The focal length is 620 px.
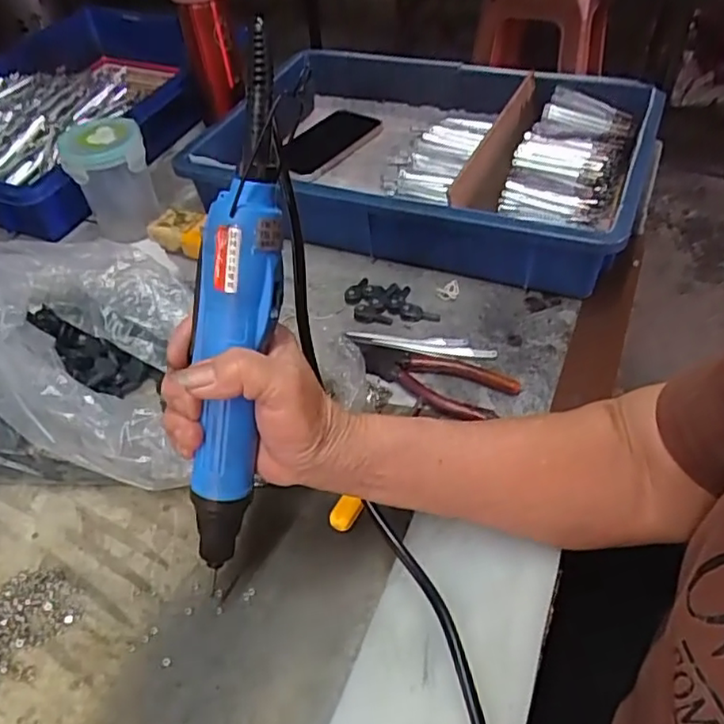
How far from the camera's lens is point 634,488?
1.113 feet

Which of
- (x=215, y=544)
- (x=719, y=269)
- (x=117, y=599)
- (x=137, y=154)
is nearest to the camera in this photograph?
(x=215, y=544)

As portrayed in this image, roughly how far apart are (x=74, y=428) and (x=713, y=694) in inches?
14.99

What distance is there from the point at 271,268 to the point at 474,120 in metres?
0.473

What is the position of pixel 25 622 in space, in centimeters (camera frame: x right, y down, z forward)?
(-20.7, 16.0, 38.2)

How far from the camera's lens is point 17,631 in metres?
0.378

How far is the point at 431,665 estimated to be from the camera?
1.124 feet

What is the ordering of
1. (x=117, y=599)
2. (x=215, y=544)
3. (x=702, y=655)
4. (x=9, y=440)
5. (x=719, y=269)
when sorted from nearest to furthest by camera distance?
(x=702, y=655) → (x=215, y=544) → (x=117, y=599) → (x=9, y=440) → (x=719, y=269)

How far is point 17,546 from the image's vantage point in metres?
0.418

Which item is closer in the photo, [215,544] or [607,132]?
[215,544]

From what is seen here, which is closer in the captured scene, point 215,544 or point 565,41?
point 215,544

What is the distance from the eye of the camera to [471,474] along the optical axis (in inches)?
13.48

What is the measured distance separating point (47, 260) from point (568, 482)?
0.394m

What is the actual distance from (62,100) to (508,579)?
2.195 feet

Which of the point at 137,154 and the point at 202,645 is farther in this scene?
the point at 137,154

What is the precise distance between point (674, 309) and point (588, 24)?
634mm

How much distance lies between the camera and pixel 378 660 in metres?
0.345

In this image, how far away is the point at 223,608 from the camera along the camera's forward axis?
0.379 m

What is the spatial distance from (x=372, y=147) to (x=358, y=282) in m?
0.201

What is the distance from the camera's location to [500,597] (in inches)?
14.33

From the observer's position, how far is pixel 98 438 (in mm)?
408

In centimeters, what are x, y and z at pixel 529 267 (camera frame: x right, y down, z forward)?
(13.8, -7.8, 51.2)

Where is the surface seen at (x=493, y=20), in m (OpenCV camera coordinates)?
(0.266, -0.693, 1.261)
